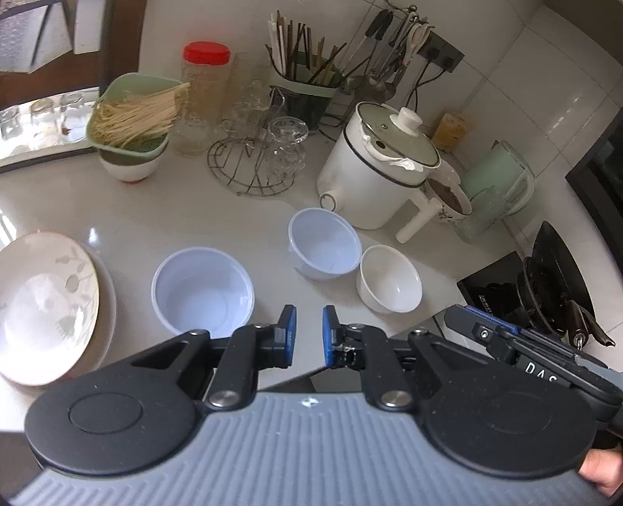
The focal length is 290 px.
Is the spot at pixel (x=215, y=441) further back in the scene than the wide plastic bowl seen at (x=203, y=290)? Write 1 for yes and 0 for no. 0
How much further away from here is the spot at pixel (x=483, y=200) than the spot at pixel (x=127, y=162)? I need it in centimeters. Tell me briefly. Something like 31.4cm.
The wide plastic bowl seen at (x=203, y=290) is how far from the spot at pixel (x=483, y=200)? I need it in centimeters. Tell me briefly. About 67.6cm, straight-line.
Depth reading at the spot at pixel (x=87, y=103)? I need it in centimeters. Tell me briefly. I'd say 37.7cm.
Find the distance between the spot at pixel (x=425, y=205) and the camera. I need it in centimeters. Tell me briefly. The depth is 48.1cm.
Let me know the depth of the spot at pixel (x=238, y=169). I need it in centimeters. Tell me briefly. It's about 51.3cm away.
